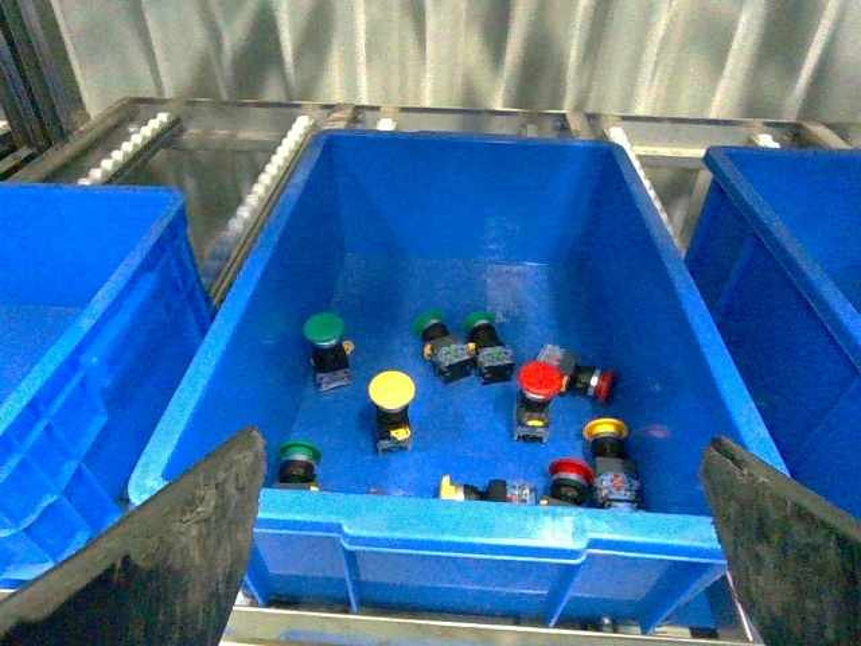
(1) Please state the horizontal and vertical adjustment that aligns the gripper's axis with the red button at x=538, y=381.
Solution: The sideways and vertical offset from the gripper's axis to the red button at x=538, y=381 is 8.8 centimeters to the right and 20.7 centimeters down.
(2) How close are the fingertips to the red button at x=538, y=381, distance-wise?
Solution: Close to 38.4 centimeters.
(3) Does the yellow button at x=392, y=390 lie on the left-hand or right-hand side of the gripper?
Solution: Hmm, left.
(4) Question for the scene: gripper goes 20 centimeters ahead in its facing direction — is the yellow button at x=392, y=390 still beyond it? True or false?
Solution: true
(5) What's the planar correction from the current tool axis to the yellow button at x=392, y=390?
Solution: Move 4.1 centimeters to the left and 21.1 centimeters down.
